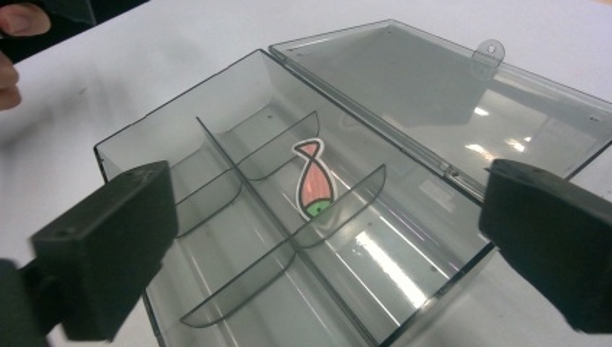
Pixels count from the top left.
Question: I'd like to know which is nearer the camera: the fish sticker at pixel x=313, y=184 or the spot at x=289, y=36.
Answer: The nearer to the camera, of the fish sticker at pixel x=313, y=184 and the spot at x=289, y=36, is the fish sticker at pixel x=313, y=184.

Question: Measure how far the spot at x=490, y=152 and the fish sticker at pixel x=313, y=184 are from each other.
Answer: The real-world distance between the spot at x=490, y=152 and the fish sticker at pixel x=313, y=184 is approximately 10.2 centimetres.

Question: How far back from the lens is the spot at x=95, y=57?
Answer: Measured from the camera, the spot at x=95, y=57 is 36.2 centimetres away.

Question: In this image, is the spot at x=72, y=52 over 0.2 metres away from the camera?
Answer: Yes.

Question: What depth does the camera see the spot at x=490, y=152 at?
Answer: The depth of the spot at x=490, y=152 is 17.9 centimetres.

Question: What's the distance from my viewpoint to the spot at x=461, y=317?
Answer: The z-distance from the camera to the spot at x=461, y=317 is 13.4 centimetres.

